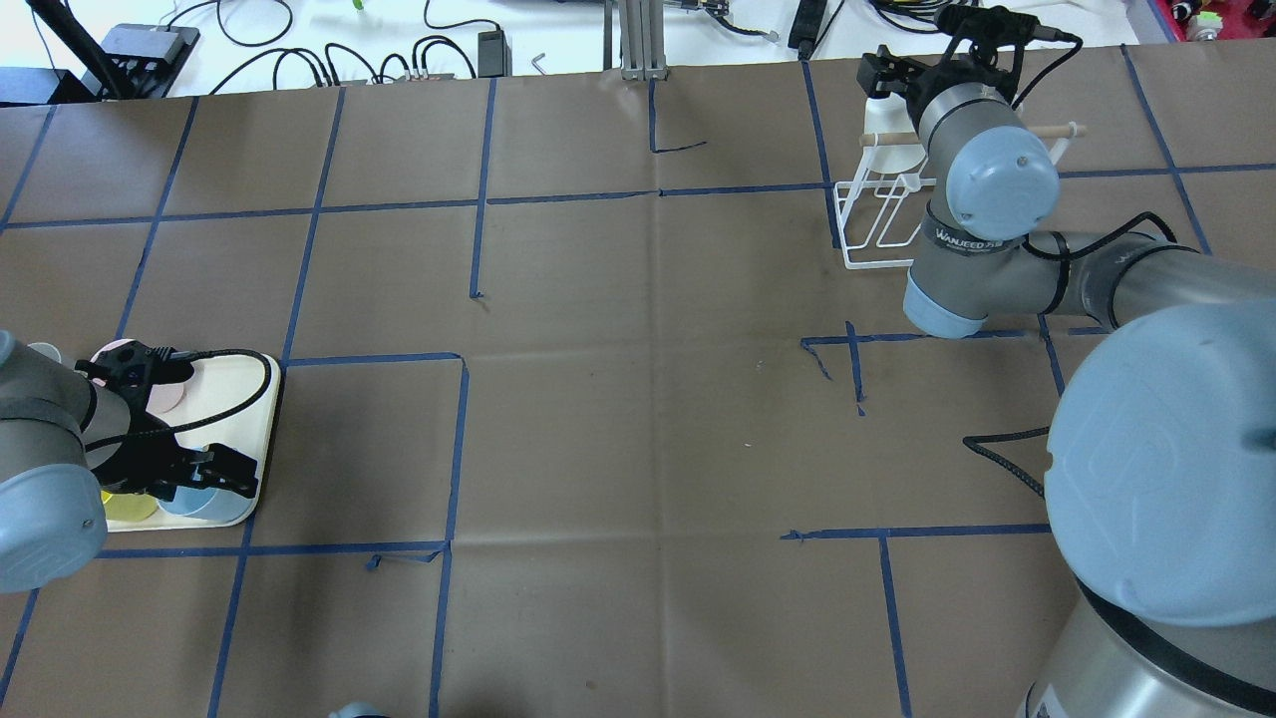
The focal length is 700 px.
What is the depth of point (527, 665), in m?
0.74
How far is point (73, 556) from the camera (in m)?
0.46
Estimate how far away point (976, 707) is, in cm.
70.3
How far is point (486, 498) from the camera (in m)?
0.82
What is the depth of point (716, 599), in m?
0.75
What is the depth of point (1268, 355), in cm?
23.3
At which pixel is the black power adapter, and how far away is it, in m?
(494, 58), 1.193 m
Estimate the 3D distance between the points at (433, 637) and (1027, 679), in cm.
62.2
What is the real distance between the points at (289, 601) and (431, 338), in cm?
34.6
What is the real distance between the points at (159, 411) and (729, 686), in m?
0.76
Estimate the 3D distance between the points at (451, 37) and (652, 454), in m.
0.86
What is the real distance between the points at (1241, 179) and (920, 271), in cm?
66.5
